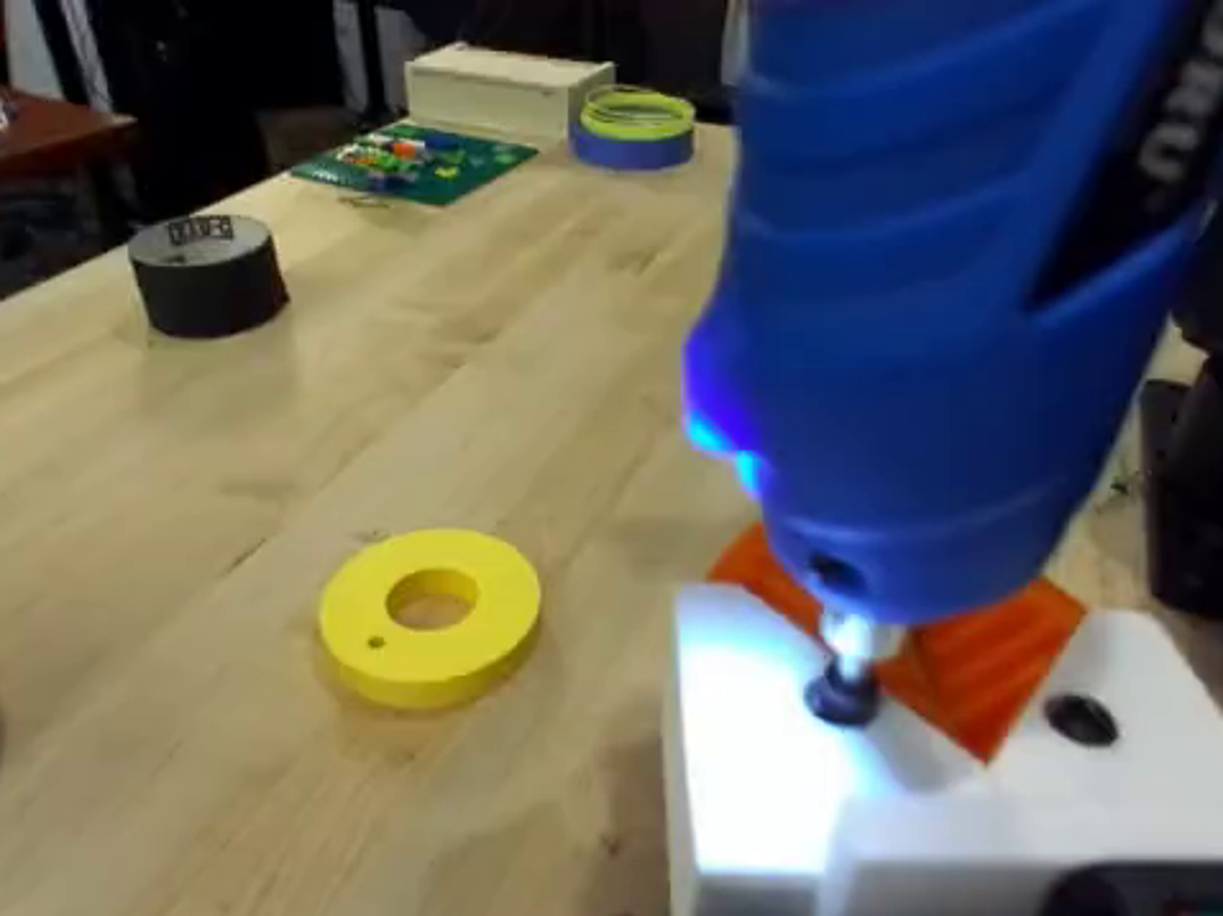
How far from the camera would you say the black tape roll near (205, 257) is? The camera is 58.8 cm from the black tape roll near (205, 257).
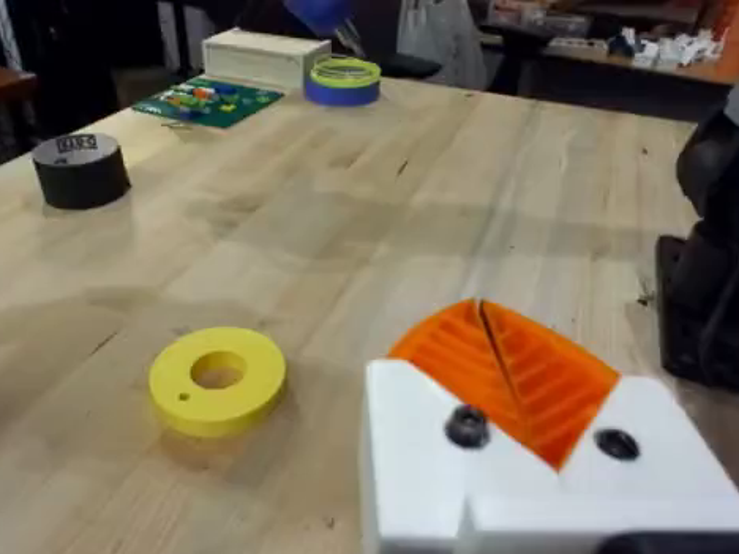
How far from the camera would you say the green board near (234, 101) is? The camera is 86.3 cm from the green board near (234, 101).
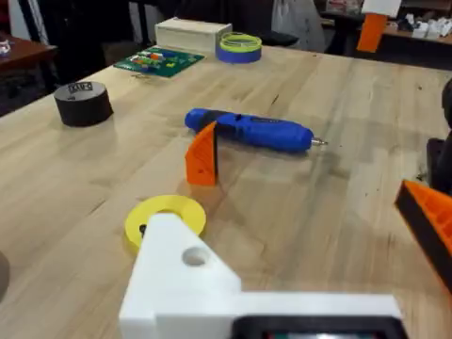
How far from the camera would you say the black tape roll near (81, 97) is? The camera is 59.0 cm from the black tape roll near (81, 97).
